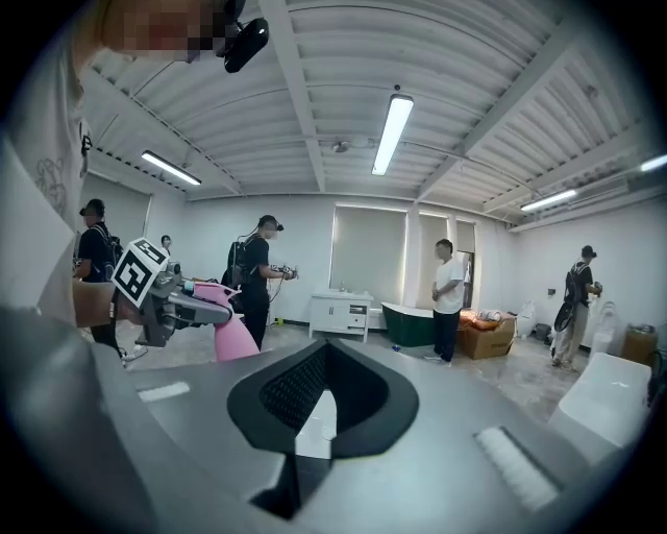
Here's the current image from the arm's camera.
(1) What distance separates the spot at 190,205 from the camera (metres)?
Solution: Maybe 3.266 metres.
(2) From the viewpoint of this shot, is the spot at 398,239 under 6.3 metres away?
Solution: Yes.
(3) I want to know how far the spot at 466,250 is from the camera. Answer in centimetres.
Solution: Roughly 302.8 centimetres from the viewpoint.
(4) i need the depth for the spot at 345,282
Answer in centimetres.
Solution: That's 309.5 centimetres.
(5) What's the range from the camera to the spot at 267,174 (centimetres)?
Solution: Looks like 262.9 centimetres.
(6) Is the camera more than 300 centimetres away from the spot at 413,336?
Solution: No.
